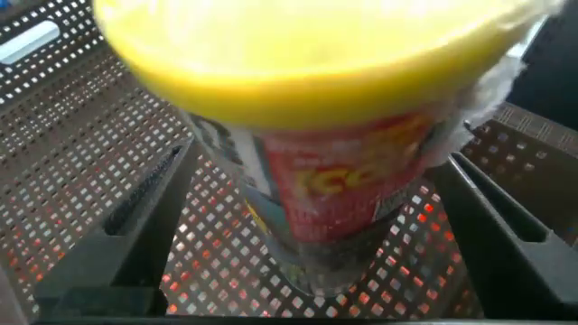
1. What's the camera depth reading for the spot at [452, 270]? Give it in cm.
19.6 cm
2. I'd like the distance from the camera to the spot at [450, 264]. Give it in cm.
19.7 cm
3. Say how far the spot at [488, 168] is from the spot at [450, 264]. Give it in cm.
6.8 cm
